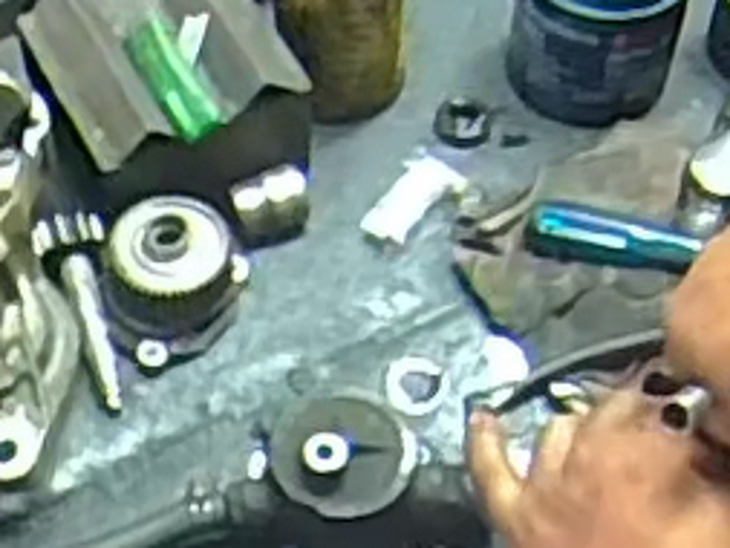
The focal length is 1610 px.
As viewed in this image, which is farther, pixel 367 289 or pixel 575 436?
pixel 367 289

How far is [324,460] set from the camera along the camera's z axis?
0.731 metres

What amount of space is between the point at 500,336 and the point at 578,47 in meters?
0.167

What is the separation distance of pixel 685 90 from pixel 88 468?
415 millimetres

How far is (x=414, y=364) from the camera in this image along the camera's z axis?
2.774 feet

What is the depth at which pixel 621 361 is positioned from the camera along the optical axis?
82.6cm

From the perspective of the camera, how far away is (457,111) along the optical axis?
922mm

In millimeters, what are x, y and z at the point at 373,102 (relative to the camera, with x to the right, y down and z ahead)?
(5, -97, 925)

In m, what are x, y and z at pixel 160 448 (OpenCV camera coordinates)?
(-0.104, 0.089, 0.812)

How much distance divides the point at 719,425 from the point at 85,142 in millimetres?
384

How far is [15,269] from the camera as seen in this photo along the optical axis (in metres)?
0.798

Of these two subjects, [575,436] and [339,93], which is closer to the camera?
[575,436]

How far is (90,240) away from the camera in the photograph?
2.733ft

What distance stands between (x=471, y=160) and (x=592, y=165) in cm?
6.6

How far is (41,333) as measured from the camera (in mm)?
796

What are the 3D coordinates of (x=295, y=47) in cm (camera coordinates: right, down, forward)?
(-3.8, -12.4, 89.0)

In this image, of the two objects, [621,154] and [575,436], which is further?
[621,154]

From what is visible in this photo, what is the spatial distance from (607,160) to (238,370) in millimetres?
241

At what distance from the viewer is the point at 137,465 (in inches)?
31.75

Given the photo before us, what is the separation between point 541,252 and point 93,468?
0.859 feet

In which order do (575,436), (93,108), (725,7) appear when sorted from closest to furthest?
(575,436), (93,108), (725,7)

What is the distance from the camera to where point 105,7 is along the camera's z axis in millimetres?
862

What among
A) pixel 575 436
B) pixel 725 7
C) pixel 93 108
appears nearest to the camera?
pixel 575 436
